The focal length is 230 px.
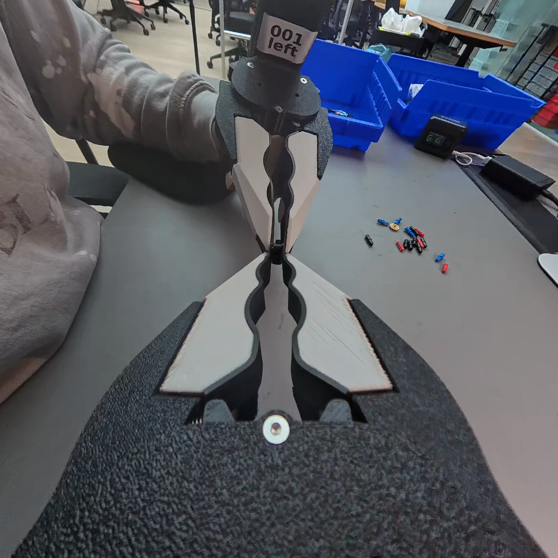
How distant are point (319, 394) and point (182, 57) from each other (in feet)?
13.312

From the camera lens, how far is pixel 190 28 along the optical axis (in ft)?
12.235

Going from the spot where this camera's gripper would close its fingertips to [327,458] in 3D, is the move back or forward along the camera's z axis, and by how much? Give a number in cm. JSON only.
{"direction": "back", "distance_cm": 10.5}

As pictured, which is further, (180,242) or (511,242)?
(511,242)

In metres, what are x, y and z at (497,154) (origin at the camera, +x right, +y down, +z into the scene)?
(0.504, -0.288, 0.541)

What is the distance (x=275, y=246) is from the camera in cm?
15.4

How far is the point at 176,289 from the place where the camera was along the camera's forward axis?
0.218 metres

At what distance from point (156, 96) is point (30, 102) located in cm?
11.8

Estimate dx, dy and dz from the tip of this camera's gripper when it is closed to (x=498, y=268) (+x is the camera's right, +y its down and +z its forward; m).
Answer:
(0.288, 0.000, 0.155)

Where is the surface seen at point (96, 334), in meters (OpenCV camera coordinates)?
(-0.143, 0.044, 0.184)

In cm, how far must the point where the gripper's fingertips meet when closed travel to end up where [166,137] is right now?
24.3

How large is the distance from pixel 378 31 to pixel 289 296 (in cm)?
272.6

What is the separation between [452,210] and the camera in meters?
0.377

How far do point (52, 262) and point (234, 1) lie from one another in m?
4.110

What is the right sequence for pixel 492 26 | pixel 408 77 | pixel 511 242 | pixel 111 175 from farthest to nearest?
pixel 492 26 > pixel 408 77 > pixel 111 175 > pixel 511 242

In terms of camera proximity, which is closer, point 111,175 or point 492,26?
point 111,175

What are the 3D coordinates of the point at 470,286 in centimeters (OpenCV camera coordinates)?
(22.9, 0.9, 28.0)

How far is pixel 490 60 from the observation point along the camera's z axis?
13.393ft

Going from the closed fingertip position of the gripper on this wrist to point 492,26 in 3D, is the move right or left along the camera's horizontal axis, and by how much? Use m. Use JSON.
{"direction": "right", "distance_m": 3.692}

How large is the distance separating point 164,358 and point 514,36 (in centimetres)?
656.8

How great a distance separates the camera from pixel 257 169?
16.1 cm

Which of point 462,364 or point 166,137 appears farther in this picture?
point 166,137

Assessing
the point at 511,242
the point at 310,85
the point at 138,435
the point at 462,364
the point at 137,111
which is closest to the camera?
the point at 138,435

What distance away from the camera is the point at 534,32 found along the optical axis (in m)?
3.522

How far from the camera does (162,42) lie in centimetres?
308.0

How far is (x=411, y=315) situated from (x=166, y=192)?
31.7 centimetres

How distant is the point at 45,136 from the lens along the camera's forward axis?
18.9 cm
